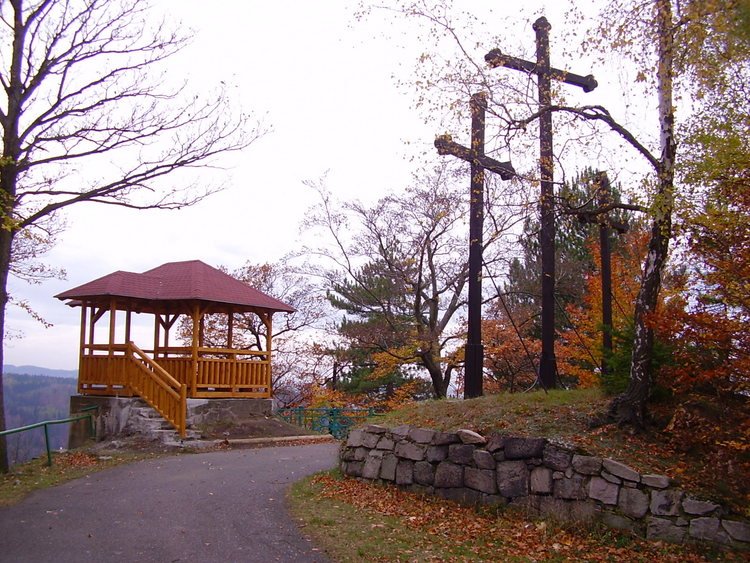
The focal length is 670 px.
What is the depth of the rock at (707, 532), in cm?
591.2
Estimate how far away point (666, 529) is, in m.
6.152
